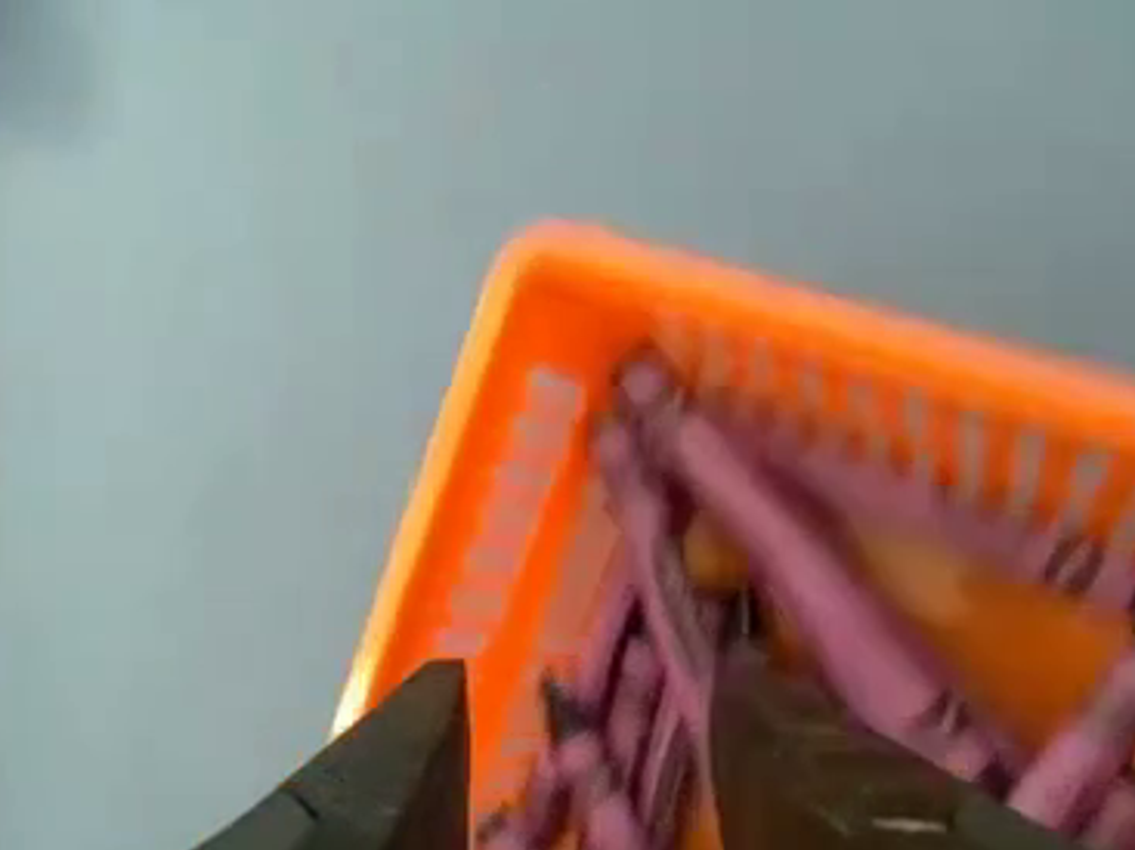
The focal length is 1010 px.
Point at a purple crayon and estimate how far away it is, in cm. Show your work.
Location: (876, 669)
Opposite edges: (618, 388), (979, 775)
Size in pixels = √((979 - 618)² + (775 - 388)²) = 529 px
Actual size ≈ 7.8 cm
Depth = focal length × actual size / size in pixels = 1010 × 7.8 / 529 = 14.9 cm
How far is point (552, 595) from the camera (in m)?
0.173
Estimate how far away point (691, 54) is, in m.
0.186
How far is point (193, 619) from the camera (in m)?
0.245
